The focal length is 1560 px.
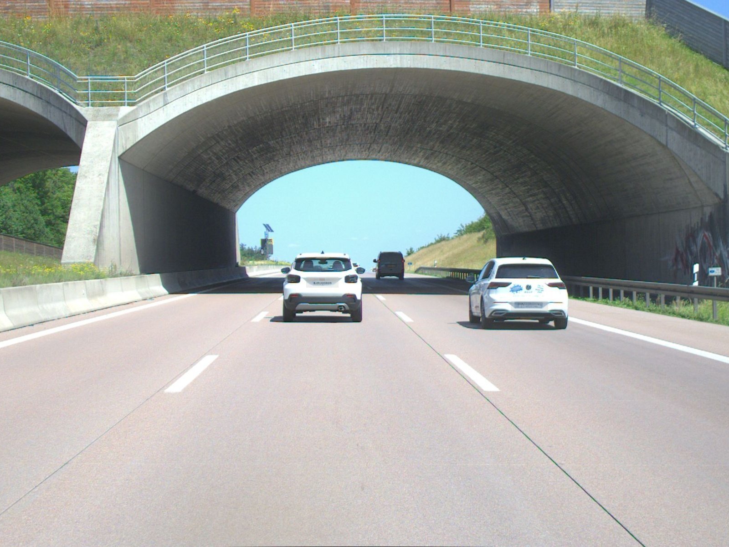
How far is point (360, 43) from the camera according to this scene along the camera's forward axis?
58652 millimetres

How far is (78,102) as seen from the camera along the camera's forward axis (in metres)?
54.9

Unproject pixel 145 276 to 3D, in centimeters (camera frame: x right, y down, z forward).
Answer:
(-714, 10, 5085)

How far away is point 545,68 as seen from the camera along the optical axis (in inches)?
2267

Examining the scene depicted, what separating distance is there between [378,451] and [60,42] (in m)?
50.6

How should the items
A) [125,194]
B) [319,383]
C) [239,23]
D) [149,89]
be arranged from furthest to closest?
1. [239,23]
2. [149,89]
3. [125,194]
4. [319,383]

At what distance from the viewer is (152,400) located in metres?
16.1

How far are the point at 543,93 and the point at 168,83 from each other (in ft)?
47.2

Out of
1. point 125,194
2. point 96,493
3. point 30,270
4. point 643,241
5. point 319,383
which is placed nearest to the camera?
point 96,493

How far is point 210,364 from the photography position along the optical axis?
2111cm

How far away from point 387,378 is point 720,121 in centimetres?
3703

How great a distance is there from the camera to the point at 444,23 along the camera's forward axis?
6070 cm

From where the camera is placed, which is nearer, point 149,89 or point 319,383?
point 319,383

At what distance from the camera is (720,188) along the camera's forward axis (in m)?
52.2

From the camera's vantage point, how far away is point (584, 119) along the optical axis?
61802 mm

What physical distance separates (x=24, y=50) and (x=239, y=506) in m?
52.6

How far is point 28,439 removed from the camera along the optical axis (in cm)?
1275

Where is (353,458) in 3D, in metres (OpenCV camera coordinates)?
(-0.08, 1.38, 11.70)

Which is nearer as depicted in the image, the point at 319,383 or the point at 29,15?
the point at 319,383

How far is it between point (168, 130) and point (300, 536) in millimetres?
47584

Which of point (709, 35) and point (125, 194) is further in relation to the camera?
point (709, 35)

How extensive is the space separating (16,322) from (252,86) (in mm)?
28391

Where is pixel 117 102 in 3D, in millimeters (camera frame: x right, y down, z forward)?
(-8900, -6126, 56121)
